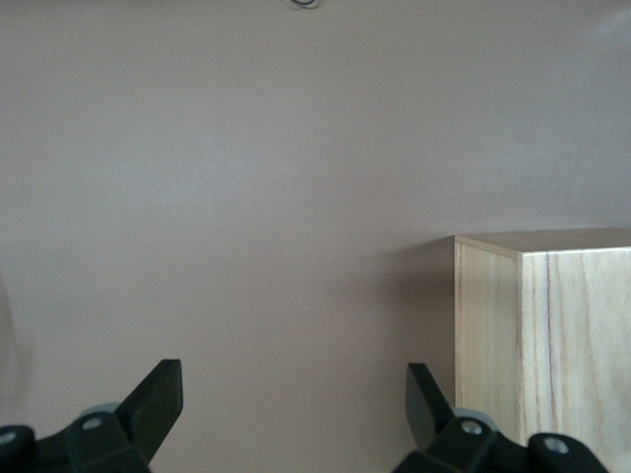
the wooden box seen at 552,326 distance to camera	42 cm
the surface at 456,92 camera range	61 cm
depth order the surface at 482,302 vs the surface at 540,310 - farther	the surface at 482,302
